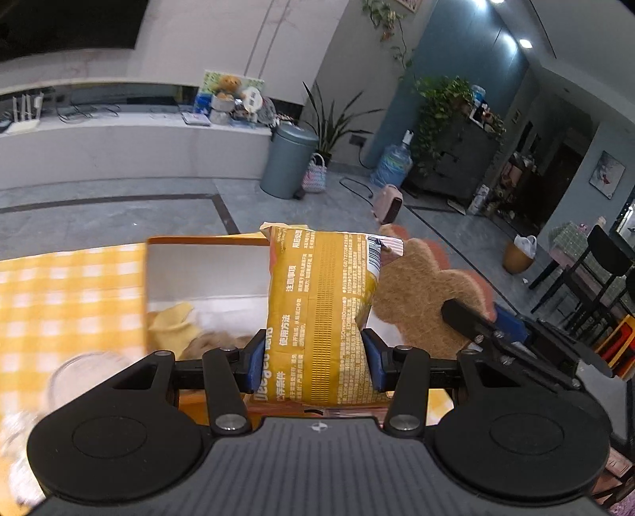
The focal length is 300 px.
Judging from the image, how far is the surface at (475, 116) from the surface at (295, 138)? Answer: about 7.2 ft
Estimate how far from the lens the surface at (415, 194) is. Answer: about 8.7 ft
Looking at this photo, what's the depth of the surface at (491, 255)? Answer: about 7.6 ft
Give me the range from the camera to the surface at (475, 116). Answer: about 8.1 ft
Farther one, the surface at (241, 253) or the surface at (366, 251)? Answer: the surface at (241, 253)
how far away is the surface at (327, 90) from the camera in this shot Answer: about 5.9 ft
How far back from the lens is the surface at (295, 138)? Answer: about 4.7 ft
